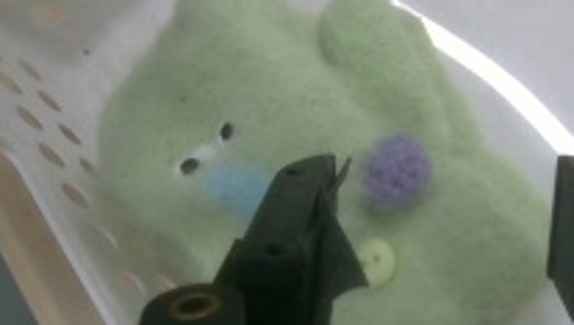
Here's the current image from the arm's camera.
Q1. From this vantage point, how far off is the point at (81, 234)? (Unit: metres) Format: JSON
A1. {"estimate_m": 0.165}

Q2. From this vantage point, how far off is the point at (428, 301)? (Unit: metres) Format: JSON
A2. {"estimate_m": 0.131}

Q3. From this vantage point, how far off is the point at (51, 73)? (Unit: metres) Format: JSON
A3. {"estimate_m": 0.229}

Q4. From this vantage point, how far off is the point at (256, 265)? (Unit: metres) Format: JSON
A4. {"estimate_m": 0.071}

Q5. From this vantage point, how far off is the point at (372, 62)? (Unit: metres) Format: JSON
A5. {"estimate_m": 0.147}

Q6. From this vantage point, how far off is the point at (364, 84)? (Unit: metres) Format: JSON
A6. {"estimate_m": 0.145}

